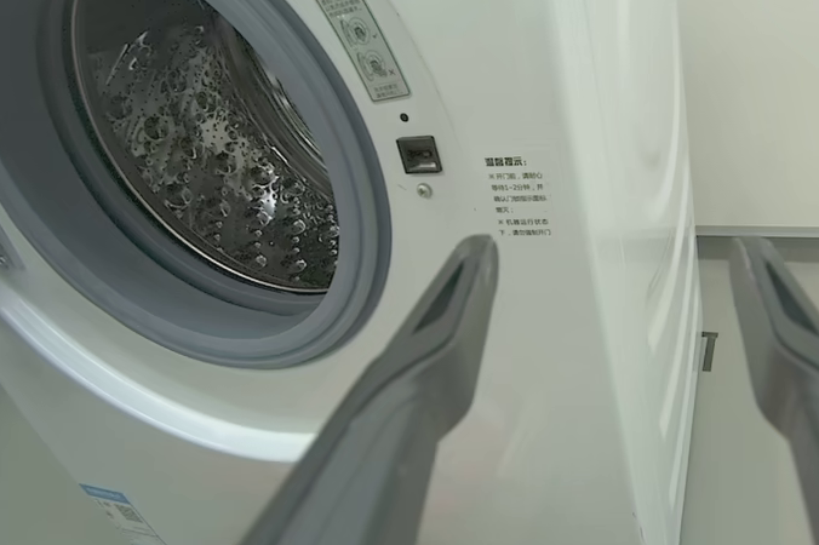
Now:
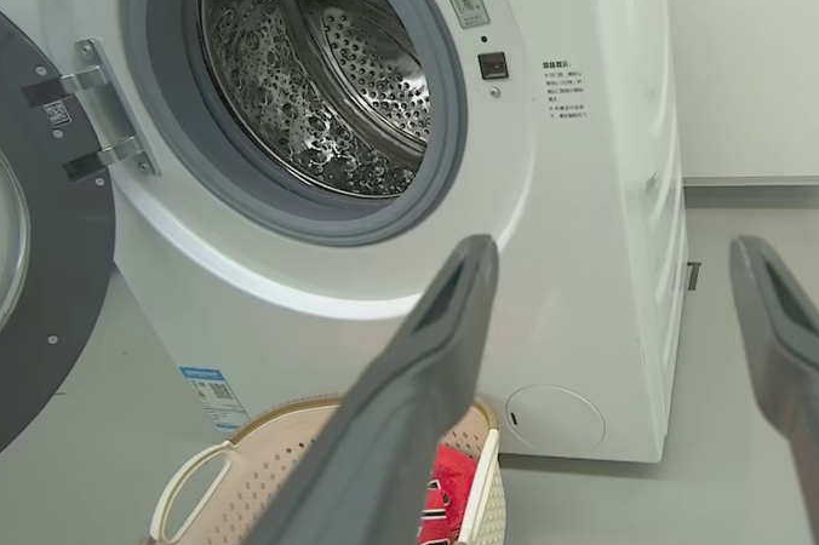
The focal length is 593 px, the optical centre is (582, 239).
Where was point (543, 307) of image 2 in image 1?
[504, 463]
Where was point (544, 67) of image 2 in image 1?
[488, 164]
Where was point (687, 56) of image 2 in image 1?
[702, 91]
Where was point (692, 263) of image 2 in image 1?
[707, 334]
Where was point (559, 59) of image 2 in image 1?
[508, 155]
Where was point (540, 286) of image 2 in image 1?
[499, 439]
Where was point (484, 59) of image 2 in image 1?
[405, 145]
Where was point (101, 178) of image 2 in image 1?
out of view
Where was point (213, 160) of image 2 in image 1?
[86, 253]
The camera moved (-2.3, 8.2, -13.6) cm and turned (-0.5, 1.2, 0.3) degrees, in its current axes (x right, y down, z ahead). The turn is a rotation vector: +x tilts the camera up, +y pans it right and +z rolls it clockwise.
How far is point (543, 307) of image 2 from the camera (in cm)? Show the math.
Match in image 1: (504, 463)
Lens distortion: small
With the camera's turn undone = (504, 463) rotated by (0.5, -1.2, -0.3) degrees = (493, 458)
Parallax in y = 458 - 307 = 151 px
Pixels from centre = 458 - 239 = 219 px
Depth = (focal length * move down - pixels from centre * move ahead) / parallax = (593 * 8.2 - 219 * (-13.6)) / 151 = (4862.6 - (-2978.4)) / 151 = 7841 / 151 = 51.9 cm
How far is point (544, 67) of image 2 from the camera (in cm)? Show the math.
Match in image 1: (488, 164)
Lens distortion: small
With the camera's turn undone = (488, 164) rotated by (0.5, -1.2, -0.3) degrees = (475, 159)
Parallax in y = 159 - 67 = 92 px
Pixels from centre = 159 - 239 = -80 px
Depth = (focal length * move down - pixels from centre * move ahead) / parallax = (593 * 8.2 - (-80) * (-13.6)) / 92 = (4862.6 - 1088) / 92 = 3774.6 / 92 = 41.0 cm
